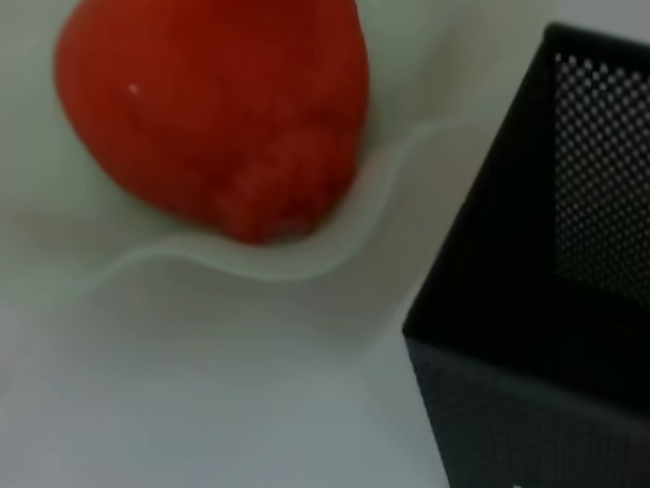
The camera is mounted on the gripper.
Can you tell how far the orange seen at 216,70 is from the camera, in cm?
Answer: 28
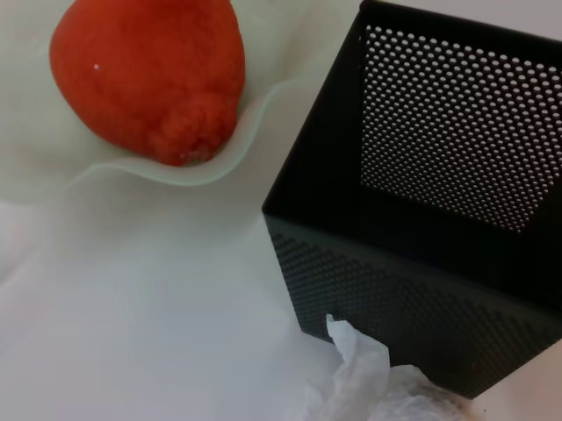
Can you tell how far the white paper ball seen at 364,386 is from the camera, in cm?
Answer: 19
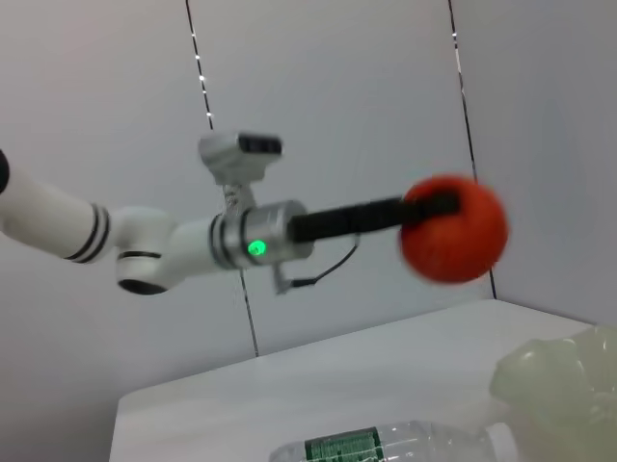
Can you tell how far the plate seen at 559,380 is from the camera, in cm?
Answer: 54
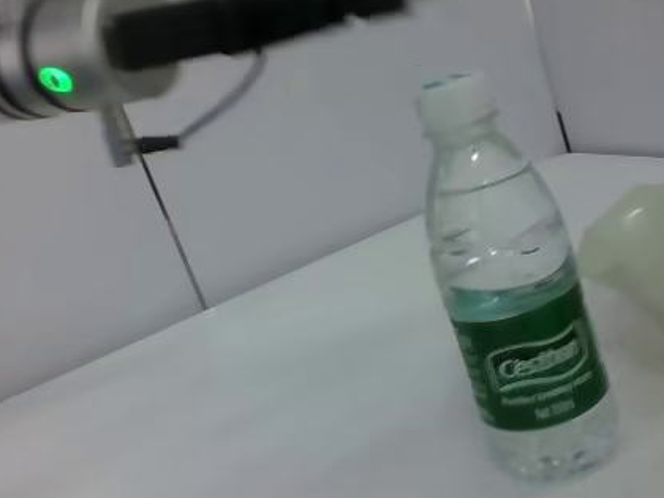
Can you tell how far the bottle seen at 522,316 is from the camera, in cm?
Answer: 39
